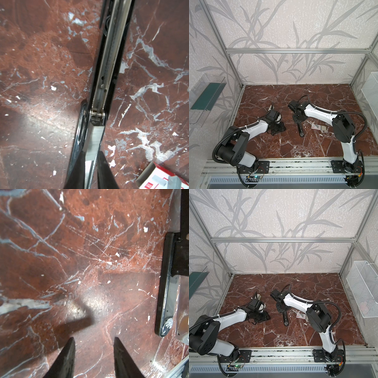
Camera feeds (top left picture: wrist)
What's the distance between the spot at pixel <84, 52> and the spot at pixel <51, 165>? (in m) Answer: 0.146
Estimate the true distance between the spot at pixel <103, 156> and the spot at pixel <6, 7>. (in m) Answer: 0.157
Where along the depth axis is the spot at pixel <172, 101>, counting from the camera? (in m) Answer: 0.141
Need to know if the spot at pixel <84, 52> is further from the camera than the spot at pixel <181, 144>. Answer: no
Give the depth of the spot at pixel <103, 156> relative to the camera. (in m) Answer: 0.084
Check if the spot at pixel <6, 7> is closer to camera than the spot at pixel <0, 169>. Answer: yes
Estimate the distance that separates the spot at pixel <181, 144> and the spot at pixel <172, 101>. (in m) Answer: 0.065
